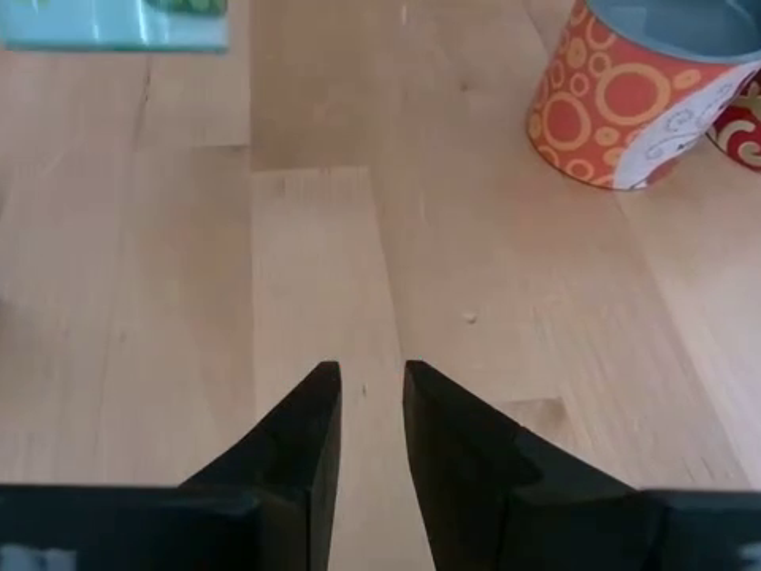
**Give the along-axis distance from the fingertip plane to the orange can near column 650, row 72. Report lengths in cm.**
around 7.6 cm

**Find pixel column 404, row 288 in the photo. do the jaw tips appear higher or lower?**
lower

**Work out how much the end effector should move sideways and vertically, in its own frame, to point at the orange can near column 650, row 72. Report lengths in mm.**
right: 92 mm, up: 65 mm

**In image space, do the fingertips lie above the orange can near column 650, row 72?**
no

